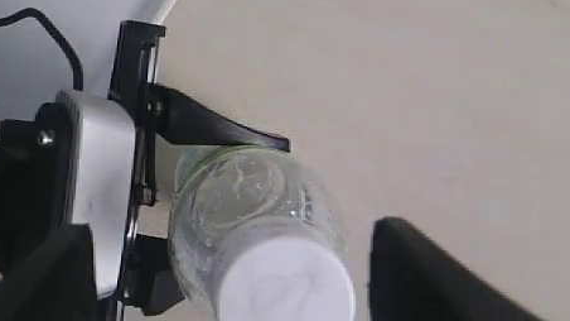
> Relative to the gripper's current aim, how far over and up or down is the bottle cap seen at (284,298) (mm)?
Right: 15 millimeters, then down: 39 millimeters.
